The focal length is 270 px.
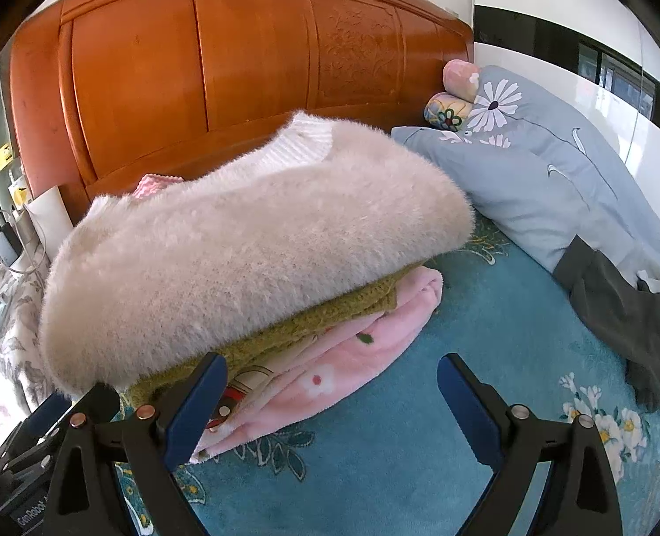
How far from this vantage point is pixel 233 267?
111 mm

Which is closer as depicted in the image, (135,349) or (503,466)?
(503,466)

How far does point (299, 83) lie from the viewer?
1.735 feet

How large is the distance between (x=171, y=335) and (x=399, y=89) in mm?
919

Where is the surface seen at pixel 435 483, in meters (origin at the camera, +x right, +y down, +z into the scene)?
(0.082, 0.166, 0.146)

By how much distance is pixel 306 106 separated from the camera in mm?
583

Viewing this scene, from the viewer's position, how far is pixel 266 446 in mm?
169

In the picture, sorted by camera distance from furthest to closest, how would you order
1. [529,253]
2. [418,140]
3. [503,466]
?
1. [418,140]
2. [529,253]
3. [503,466]

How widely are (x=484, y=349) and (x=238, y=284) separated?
255 mm

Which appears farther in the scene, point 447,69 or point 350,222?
point 447,69

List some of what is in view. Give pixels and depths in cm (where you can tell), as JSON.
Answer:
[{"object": "olive knit", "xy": [332, 304]}, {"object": "fluffy beige sweater", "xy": [244, 251], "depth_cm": 11.6}, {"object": "wooden headboard", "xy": [244, 58], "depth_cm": 41.6}, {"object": "folded pink blanket", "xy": [354, 356], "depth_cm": 21.6}]

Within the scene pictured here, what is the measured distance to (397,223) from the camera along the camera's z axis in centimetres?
14.7

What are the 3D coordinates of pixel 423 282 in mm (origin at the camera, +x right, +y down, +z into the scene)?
(88, 13, 243)

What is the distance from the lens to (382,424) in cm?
18.8

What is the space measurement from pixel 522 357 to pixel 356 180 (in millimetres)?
255

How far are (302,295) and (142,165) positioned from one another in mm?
527

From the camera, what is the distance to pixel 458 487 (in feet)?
0.463

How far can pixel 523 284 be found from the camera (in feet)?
1.017
